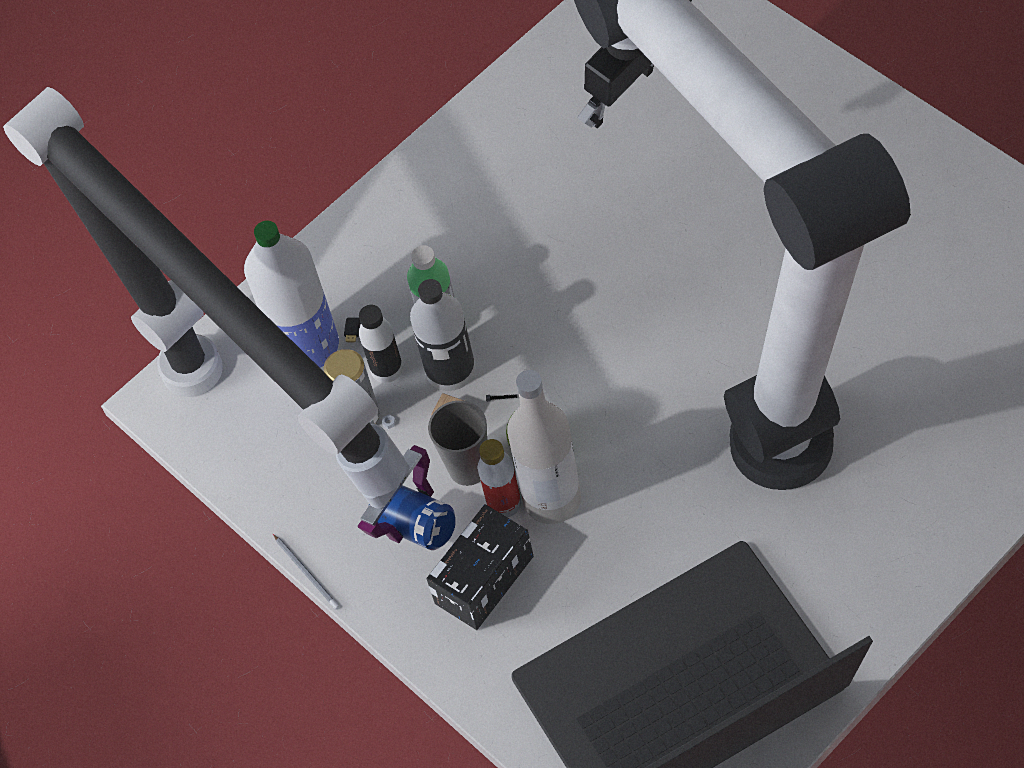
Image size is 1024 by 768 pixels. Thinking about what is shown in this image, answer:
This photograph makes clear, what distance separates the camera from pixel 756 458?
8.955 feet

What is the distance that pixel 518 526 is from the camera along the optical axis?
8.873 feet

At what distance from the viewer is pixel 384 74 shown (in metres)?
3.969

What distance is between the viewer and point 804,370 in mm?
2500

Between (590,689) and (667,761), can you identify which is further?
(590,689)

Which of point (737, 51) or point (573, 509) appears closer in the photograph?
point (737, 51)

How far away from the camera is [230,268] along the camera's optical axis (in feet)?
12.424

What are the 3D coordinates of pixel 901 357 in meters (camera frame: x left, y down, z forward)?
(-0.514, -0.035, 2.858)

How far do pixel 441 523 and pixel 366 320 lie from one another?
0.303m

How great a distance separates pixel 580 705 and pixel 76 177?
880 mm

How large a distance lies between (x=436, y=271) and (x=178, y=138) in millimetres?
1245

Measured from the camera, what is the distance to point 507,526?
8.879ft

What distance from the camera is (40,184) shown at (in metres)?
3.926

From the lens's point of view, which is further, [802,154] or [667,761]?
[667,761]

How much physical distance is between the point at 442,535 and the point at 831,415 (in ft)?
1.662

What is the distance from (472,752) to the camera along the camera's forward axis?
3.286m

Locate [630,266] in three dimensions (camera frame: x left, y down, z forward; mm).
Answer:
(-163, -162, 2976)
